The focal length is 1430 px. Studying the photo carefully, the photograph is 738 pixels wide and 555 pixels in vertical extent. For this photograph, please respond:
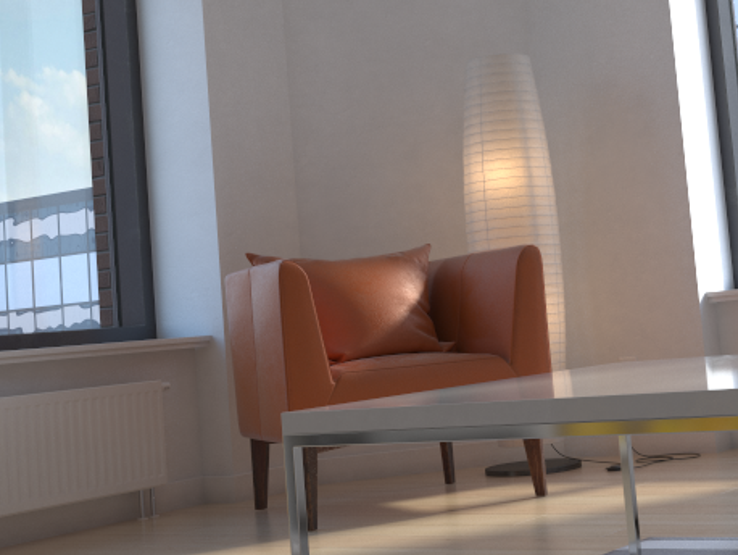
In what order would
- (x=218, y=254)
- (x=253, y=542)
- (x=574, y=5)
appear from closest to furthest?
(x=253, y=542)
(x=218, y=254)
(x=574, y=5)

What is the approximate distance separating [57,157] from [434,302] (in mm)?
1491

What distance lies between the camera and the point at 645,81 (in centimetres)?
546

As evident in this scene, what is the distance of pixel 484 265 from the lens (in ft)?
15.5

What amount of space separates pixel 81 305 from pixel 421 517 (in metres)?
1.71

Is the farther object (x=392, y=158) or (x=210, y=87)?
(x=392, y=158)

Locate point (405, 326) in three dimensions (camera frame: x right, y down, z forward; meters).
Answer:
(0.12, 0.16, 4.65)

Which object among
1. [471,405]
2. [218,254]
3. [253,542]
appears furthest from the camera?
[218,254]

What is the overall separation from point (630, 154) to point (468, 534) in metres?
2.15

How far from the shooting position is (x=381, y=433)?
2121 millimetres

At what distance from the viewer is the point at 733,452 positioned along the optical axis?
5262 millimetres

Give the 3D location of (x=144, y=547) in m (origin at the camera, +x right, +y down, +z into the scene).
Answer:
(-0.64, 0.77, 4.27)

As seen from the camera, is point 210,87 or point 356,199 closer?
point 210,87

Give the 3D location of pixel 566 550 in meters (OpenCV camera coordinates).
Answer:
(0.47, 0.65, 3.44)

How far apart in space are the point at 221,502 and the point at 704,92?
95.6 inches

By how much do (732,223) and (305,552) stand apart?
377 cm

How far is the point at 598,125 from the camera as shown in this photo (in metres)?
5.60

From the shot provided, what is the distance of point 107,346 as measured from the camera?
492 centimetres

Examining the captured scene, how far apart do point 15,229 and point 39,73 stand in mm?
589

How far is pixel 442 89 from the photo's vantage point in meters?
5.74

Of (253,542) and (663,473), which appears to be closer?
(253,542)

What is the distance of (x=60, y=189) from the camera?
5.34 meters

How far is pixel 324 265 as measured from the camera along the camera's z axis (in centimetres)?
477
